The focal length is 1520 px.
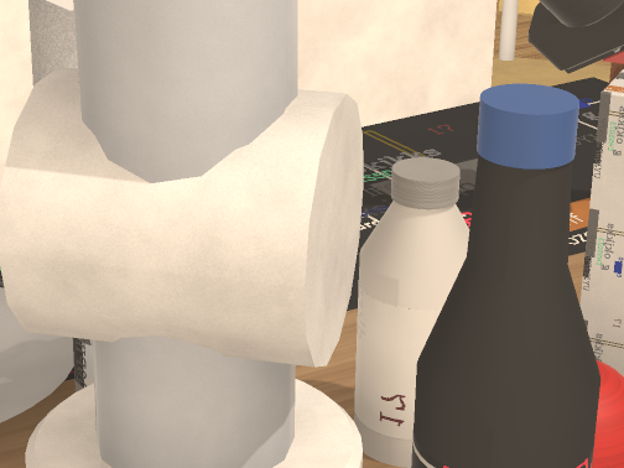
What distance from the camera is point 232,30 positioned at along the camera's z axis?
1.765 feet

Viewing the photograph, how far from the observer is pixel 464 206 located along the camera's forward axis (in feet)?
3.25

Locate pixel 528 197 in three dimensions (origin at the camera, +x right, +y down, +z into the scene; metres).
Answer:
(0.065, -0.011, 0.454)

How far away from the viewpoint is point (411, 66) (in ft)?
4.35

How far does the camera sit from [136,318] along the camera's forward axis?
1.893 ft

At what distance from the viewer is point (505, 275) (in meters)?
0.46

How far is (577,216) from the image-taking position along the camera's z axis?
0.98 metres

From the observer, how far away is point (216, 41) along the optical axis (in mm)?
537

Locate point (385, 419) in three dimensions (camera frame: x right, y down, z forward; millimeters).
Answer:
(33, 84, 690)

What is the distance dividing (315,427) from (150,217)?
0.487ft

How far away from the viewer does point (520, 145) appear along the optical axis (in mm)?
447

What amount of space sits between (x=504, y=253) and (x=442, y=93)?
908mm
